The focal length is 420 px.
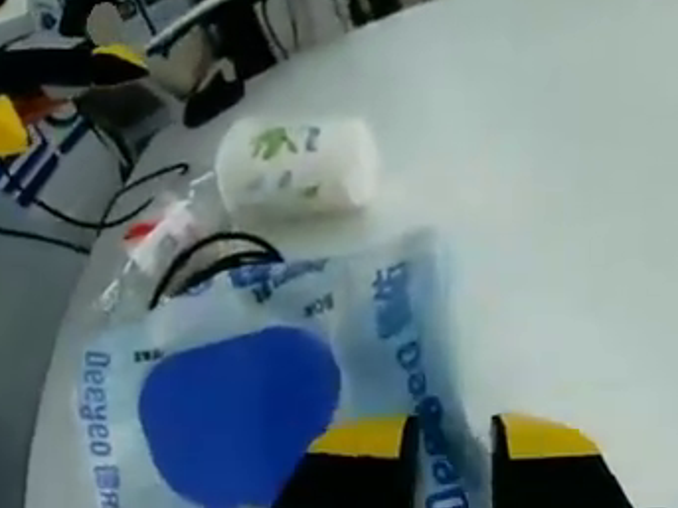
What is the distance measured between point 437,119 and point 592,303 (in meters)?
0.186

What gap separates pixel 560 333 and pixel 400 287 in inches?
2.56

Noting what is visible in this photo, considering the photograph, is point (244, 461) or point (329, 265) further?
point (329, 265)

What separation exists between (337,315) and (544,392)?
8.2cm

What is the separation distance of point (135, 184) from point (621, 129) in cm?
53.8

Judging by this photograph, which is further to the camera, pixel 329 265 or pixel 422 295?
pixel 329 265

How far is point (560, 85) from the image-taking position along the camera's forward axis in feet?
0.818

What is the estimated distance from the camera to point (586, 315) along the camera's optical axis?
14.0cm

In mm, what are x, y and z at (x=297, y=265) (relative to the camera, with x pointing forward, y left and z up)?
(180, 18, -5)

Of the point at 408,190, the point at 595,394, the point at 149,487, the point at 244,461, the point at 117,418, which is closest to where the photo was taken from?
the point at 595,394

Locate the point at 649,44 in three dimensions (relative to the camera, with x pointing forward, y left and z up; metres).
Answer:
(0.241, -0.245, 0.174)

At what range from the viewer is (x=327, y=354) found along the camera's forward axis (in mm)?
152

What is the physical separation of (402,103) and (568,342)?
24.6cm

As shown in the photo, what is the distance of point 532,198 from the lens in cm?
19.3

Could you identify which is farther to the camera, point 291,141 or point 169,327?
point 291,141

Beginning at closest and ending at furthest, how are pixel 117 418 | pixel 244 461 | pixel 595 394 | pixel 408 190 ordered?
pixel 595 394 < pixel 244 461 < pixel 117 418 < pixel 408 190

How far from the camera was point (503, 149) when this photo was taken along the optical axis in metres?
0.229

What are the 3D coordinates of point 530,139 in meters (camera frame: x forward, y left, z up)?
(0.223, -0.112, 0.069)

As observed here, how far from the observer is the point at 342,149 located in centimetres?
21.6

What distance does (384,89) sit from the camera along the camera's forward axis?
0.358m

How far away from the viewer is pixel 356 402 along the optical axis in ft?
0.445

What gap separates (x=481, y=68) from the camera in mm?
313

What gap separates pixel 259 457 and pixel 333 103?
12.77 inches
